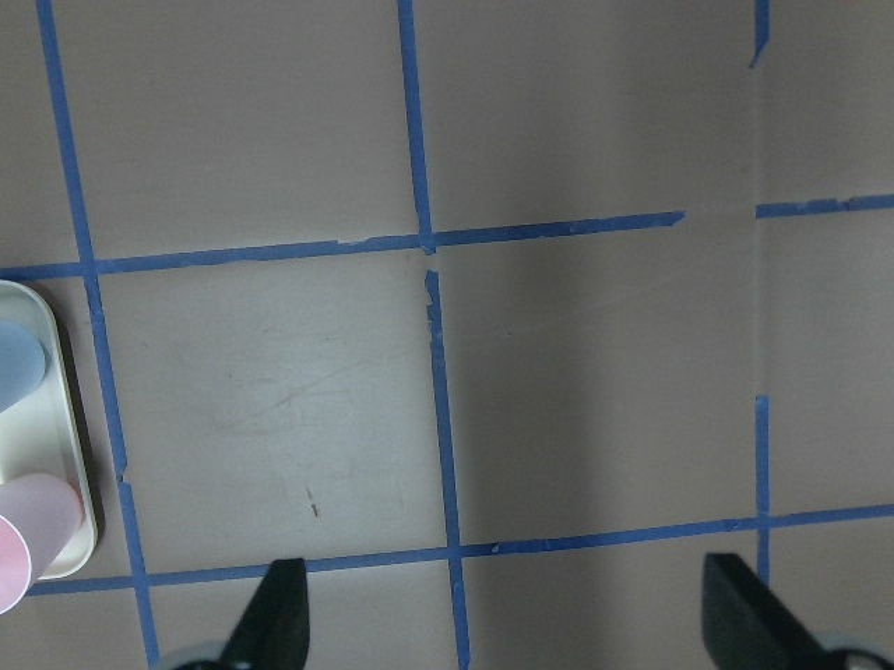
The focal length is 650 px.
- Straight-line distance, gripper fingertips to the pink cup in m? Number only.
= 0.400
